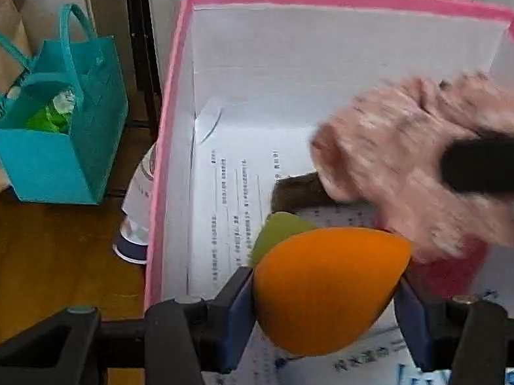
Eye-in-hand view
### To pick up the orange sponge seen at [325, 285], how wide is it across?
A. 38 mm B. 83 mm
A.

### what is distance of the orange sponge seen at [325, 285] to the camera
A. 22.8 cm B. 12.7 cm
B.

